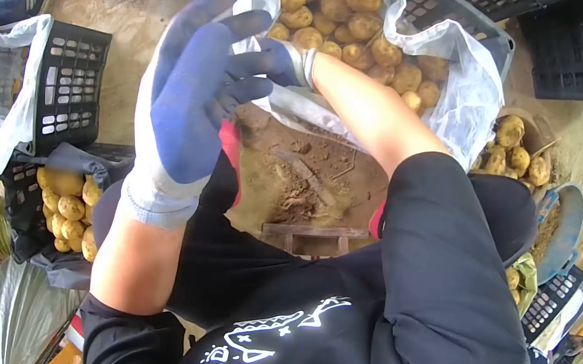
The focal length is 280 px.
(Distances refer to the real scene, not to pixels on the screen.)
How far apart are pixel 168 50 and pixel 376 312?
281 mm

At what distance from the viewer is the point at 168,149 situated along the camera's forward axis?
149 millimetres

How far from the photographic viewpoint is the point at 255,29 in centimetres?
17.4

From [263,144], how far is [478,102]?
0.51 m

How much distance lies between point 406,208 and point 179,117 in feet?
0.66

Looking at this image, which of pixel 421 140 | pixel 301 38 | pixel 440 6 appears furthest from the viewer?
pixel 301 38

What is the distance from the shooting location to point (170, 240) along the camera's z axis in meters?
0.23

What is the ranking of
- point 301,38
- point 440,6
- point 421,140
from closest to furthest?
point 421,140
point 440,6
point 301,38

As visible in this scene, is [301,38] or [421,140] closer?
[421,140]

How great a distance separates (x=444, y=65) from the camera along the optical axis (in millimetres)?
555

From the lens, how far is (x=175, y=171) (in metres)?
0.16

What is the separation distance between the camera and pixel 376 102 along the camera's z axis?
0.31 m

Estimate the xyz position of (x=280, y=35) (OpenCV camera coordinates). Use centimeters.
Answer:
(-2.9, -33.8, 58.1)

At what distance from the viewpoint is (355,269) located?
42.7 cm

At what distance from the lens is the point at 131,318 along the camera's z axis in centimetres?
24.2

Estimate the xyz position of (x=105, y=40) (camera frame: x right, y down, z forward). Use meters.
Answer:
(-0.571, -0.406, 0.618)

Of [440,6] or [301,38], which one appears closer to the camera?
[440,6]

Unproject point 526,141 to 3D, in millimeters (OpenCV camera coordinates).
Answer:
(689, -104, 596)

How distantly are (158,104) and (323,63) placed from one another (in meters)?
0.29

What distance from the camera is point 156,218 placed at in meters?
0.19

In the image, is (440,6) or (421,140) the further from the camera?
(440,6)

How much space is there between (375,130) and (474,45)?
317 millimetres

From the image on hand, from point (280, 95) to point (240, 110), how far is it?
0.29 m
